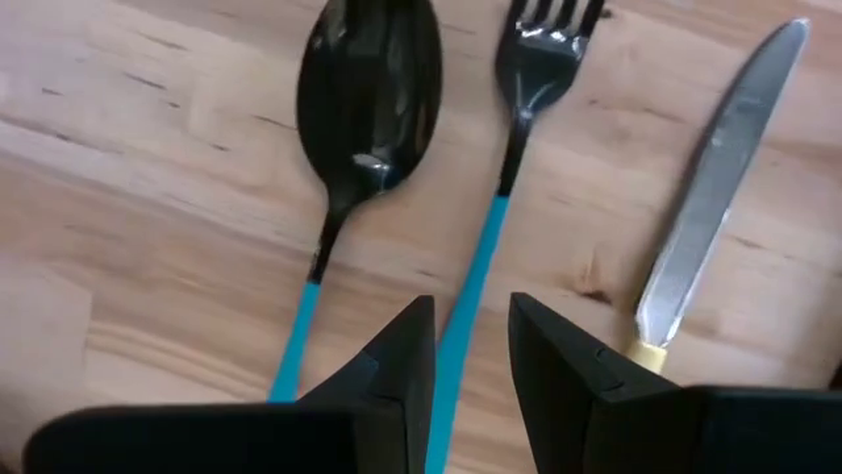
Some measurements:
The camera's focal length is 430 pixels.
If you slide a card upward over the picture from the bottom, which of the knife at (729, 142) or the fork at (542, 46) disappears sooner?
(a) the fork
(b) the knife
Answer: b
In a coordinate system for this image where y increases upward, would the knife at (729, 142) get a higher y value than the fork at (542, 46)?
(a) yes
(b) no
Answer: b
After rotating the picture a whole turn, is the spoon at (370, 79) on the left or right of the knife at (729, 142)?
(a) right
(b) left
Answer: b
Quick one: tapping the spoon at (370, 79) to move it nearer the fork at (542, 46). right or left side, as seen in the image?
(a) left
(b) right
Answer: a
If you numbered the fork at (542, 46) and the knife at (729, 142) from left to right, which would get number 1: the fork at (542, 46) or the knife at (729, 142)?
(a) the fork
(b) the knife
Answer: a
